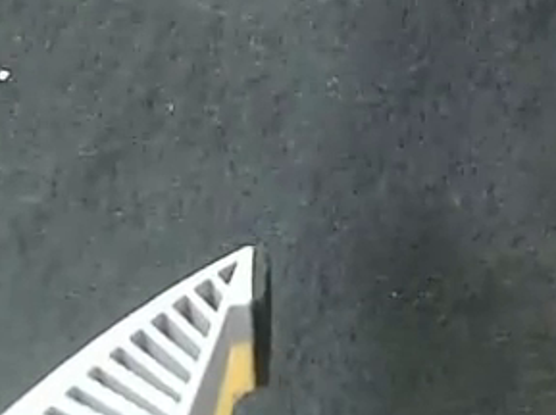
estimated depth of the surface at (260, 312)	11.7 cm
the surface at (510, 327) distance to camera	13.9 cm
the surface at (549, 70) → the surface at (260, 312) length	6.4 cm
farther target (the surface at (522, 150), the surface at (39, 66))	The surface at (39, 66)
